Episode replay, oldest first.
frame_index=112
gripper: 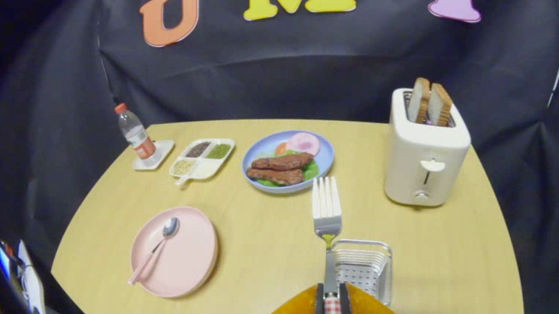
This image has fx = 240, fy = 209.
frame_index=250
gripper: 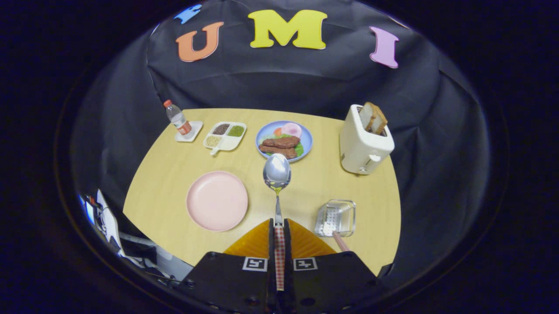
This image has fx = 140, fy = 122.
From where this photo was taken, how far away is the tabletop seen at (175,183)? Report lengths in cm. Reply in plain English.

Roughly 41.0 cm from the viewpoint.

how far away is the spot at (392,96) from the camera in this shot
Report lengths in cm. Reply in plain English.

It's about 51.4 cm away.

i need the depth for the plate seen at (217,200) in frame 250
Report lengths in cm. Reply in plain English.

38.1 cm, roughly.

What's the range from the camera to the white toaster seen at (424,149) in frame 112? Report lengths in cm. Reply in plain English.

29.3 cm, roughly.

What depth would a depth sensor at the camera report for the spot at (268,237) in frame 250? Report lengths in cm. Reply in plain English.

9.9 cm, roughly.

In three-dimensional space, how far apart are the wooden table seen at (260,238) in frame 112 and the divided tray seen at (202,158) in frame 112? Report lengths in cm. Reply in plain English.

I'd say 31.3 cm.

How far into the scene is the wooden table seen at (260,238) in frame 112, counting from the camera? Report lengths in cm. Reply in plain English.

Roughly 40.0 cm from the viewpoint.

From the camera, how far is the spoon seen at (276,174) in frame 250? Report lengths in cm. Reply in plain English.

16.2 cm or so.

